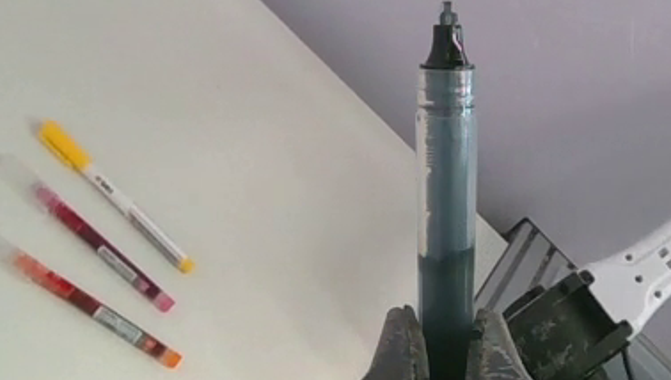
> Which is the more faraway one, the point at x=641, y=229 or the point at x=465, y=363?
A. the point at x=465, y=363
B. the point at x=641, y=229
B
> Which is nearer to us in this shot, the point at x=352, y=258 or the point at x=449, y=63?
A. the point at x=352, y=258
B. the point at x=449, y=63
B
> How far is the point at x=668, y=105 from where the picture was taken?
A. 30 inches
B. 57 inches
A
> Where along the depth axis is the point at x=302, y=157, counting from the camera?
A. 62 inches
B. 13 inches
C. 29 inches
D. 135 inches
C
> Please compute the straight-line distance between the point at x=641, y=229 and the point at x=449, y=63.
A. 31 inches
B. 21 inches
A
